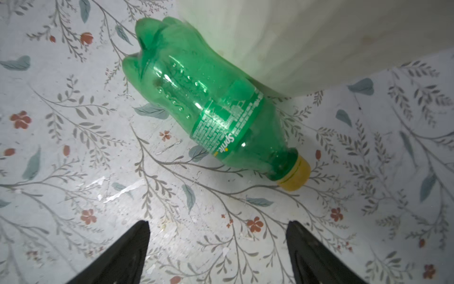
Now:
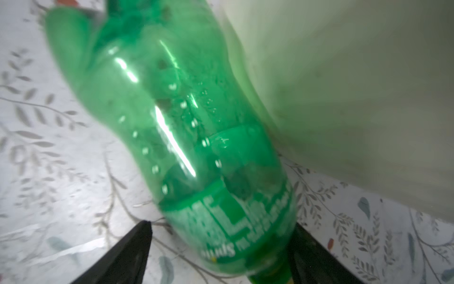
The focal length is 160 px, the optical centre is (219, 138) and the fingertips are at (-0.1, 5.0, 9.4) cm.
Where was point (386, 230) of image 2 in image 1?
[373, 133]
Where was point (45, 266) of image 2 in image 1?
[114, 201]
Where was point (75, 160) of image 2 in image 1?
[114, 132]
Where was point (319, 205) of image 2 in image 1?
[298, 125]
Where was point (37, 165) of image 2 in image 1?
[95, 140]
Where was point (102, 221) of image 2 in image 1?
[139, 167]
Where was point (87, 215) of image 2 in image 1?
[130, 165]
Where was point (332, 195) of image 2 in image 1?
[308, 114]
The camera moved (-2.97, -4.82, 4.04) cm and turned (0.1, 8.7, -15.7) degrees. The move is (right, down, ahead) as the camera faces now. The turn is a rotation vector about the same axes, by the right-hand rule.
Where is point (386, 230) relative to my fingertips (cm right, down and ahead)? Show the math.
Match in image 1: (373, 133)
Lens distortion: small, but non-square pixels can throw off triangulation
Depth ≈ 15.9 cm
Right of the camera ≈ 16.8 cm
Down from the camera ≈ 8.6 cm
From the fingertips = (right, down, depth) - fingertips = (16.8, 8.6, 15.9) - (-0.1, 5.0, 9.4) = (16.9, 3.6, 6.5) cm
Is that point where the fingertips would close? no
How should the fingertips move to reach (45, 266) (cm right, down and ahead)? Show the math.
Match in image 1: (114, 201)
Lens distortion: small
With the camera's turn undone = (114, 201) rotated by (-0.1, -8.7, 15.7) degrees = (59, 171)
Disparity in y = 171 - 266 = -95 px
Pixels from centre = 171 - 138 = 33 px
Depth = (focal length * move down - pixels from centre * move ahead) / disparity = (160 * (-4.82) - 33 * 4.04) / (-95) = (-771.2 - 133.32) / (-95) = -904.52 / (-95) = 9.5 cm
Right of the camera ≈ -10.4 cm
Down from the camera ≈ 7.2 cm
From the fingertips = (right, down, depth) - fingertips = (-10.4, 7.2, 9.5) - (-0.1, 5.0, 9.4) = (-10.3, 2.2, 0.1) cm
Is that point where the fingertips would close? no
